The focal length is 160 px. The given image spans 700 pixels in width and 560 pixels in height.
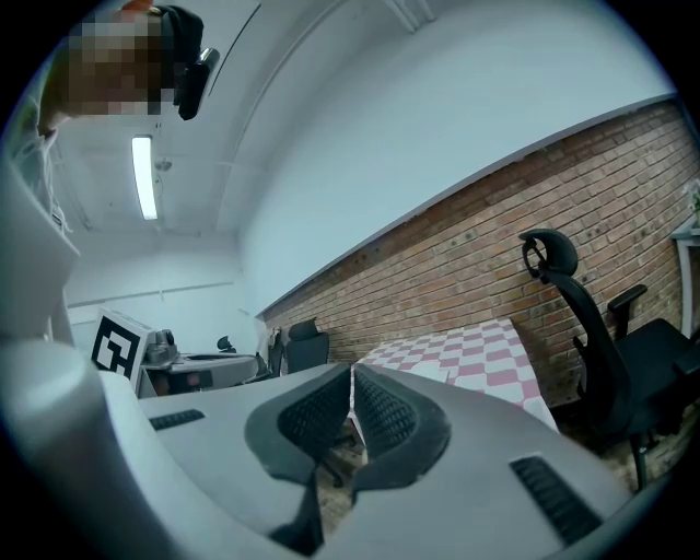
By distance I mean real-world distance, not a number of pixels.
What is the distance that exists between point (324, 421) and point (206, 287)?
10.710 feet

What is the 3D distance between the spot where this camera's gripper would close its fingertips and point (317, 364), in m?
1.226

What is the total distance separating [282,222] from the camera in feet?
5.238

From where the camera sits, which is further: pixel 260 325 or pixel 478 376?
pixel 260 325

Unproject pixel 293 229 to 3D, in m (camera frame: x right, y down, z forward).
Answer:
(-0.548, -0.484, 1.473)

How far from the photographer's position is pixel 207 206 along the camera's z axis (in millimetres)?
2006

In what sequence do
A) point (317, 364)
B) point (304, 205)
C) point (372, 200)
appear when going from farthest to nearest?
point (304, 205), point (317, 364), point (372, 200)

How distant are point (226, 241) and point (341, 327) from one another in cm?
292.2

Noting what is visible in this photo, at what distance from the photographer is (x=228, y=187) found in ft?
6.031

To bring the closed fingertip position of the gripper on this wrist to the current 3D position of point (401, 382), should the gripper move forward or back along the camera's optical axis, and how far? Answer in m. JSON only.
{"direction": "back", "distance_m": 0.029}

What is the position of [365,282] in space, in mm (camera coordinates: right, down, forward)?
(100, 17, 1177)

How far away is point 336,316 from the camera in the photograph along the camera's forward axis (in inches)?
55.81

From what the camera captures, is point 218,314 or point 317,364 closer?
point 317,364

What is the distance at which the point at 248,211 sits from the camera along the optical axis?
7.628 ft

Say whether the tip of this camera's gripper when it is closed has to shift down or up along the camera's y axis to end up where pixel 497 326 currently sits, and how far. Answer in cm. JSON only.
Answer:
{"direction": "down", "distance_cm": 15.8}

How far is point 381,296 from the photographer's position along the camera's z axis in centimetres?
110.7

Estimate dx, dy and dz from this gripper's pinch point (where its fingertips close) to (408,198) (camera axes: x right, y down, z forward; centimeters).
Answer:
(29.9, -47.7, 67.2)

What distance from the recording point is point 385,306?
109.4 centimetres

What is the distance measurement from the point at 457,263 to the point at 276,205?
5.998 ft

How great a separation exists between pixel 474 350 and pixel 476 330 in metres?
0.200

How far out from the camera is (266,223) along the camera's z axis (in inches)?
73.60

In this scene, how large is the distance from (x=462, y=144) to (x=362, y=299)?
1106 mm

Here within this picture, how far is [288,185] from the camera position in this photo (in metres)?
1.485

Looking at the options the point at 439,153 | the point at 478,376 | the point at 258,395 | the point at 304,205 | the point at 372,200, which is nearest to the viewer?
the point at 258,395

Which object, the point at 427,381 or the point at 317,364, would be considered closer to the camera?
the point at 427,381

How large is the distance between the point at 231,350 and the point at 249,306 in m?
0.894

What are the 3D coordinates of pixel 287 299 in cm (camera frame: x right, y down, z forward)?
(-80.2, 23.3, 196.4)
